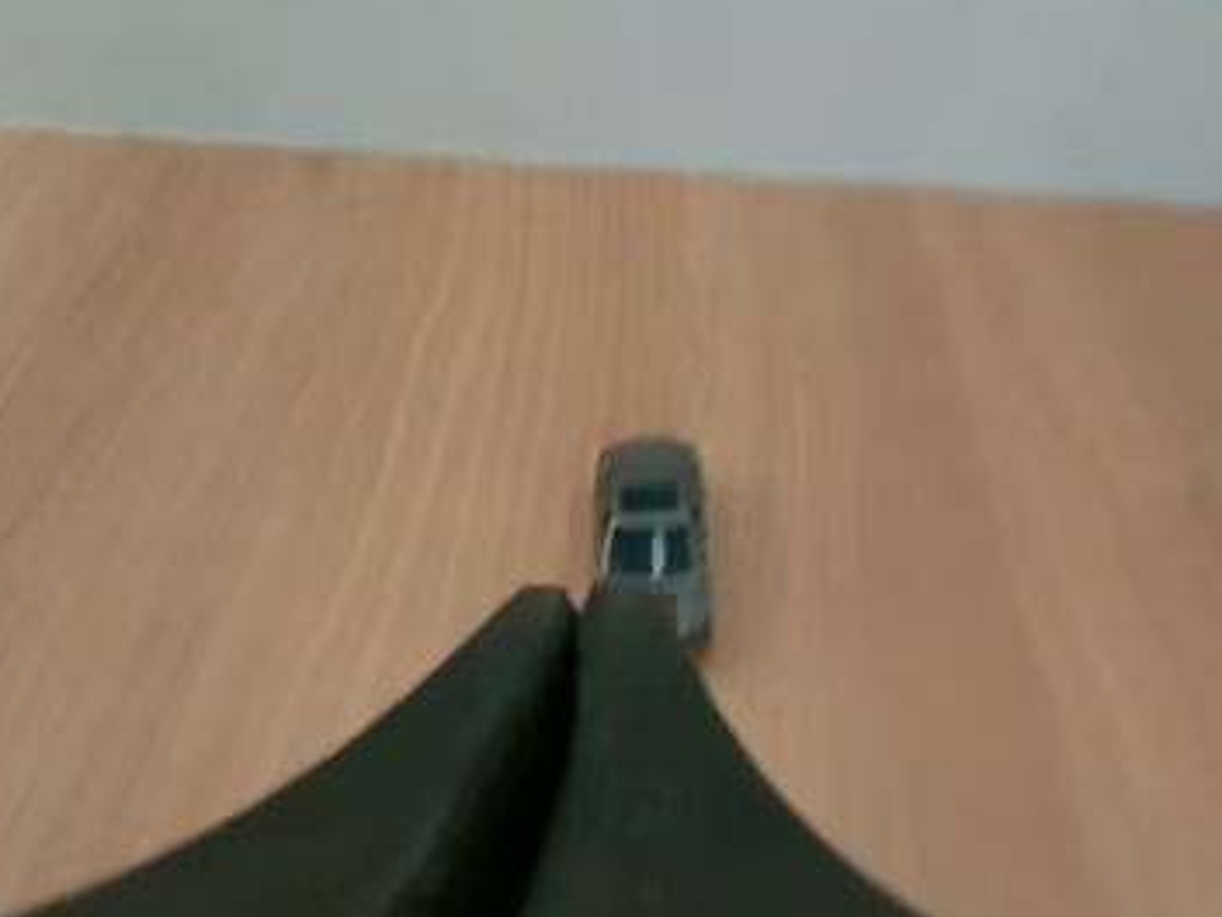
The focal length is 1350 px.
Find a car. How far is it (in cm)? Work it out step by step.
Pixel: (650, 522)
Edges: (599, 547), (707, 541)
Span in pixels = √((707 - 599)² + (547 - 541)²) = 108 px
Real span ≈ 2.5 cm
Distance from the camera = focal length · real span / span in pixels = 1350 · 2.5 / 108 = 31.2 cm
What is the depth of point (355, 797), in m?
0.07
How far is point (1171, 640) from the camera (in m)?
0.32
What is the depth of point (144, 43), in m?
0.46
